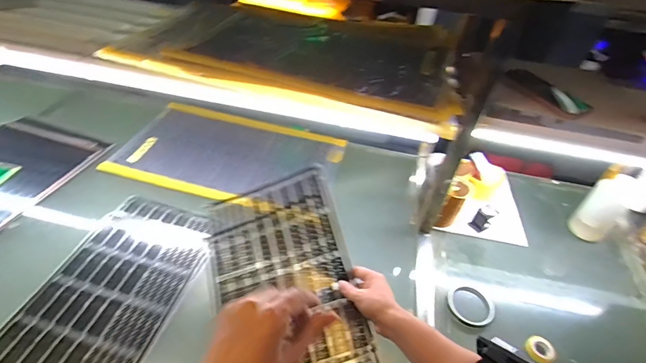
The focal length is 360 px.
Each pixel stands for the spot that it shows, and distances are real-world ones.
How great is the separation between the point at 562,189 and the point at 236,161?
0.903m

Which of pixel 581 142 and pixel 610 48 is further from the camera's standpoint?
pixel 610 48

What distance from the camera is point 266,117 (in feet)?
3.613

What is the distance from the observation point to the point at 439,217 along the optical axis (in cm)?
81.0

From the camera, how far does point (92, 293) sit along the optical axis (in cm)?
65.1

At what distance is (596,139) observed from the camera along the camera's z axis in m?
0.693

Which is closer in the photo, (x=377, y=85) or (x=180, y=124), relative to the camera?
(x=377, y=85)

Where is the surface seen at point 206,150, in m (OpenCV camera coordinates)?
(-0.322, -0.086, 0.992)

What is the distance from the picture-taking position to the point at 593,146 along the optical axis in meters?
0.698

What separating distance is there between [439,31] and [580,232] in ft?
1.980

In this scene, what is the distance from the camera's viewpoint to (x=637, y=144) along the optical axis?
668mm

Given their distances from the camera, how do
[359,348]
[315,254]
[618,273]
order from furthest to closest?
1. [618,273]
2. [315,254]
3. [359,348]

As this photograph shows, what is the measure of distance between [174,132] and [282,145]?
309mm

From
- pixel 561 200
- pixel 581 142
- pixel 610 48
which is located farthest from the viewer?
pixel 610 48

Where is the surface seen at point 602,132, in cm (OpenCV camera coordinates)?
(51.3, -9.0, 67.1)

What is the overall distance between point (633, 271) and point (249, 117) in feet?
3.430

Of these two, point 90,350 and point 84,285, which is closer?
point 90,350

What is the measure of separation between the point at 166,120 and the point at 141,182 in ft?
0.830

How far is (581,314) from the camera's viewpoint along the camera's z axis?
2.517 feet

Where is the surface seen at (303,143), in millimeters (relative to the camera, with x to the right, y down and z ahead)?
(-55, -107, 1025)

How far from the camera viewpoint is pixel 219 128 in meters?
1.039

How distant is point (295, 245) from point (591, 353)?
1.970 feet

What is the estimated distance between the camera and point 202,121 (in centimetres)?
105.3
